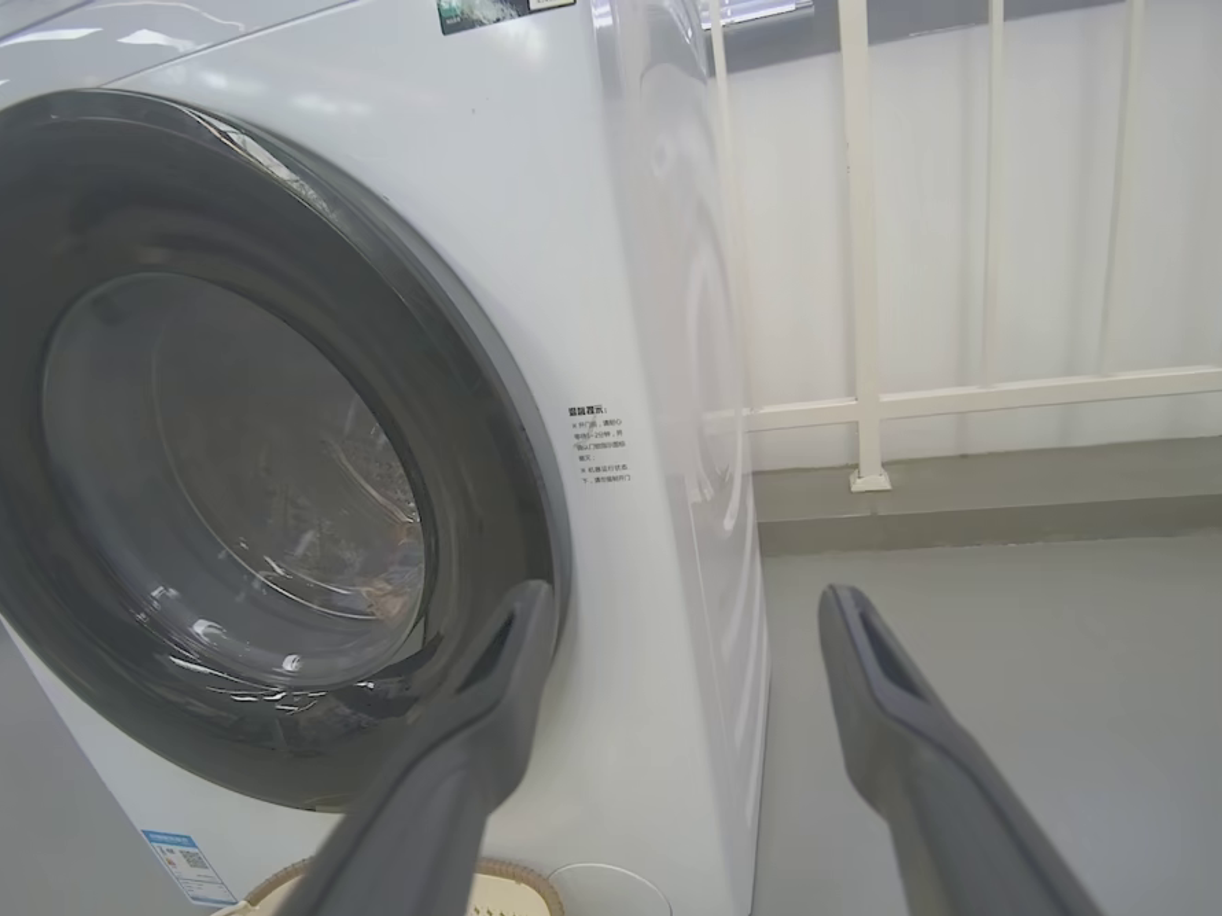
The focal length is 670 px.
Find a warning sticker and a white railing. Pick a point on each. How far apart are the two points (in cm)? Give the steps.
Warning sticker: pixel (596, 423), depth ≈ 36.4 cm
White railing: pixel (816, 414), depth ≈ 109.7 cm
Offset across the image ≈ 29.9 cm
Depth offset = 109.7 - 36.4 = 73.3 cm
Straight-line distance = sqrt(offset across the image^2 + depth offset^2) = sqrt(29.9^2 + 73.3^2) = 79.2 cm
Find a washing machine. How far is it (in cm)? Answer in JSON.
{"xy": [261, 262], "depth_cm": 34.1}
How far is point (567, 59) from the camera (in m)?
0.297
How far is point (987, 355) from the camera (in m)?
1.048
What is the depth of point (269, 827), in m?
0.569
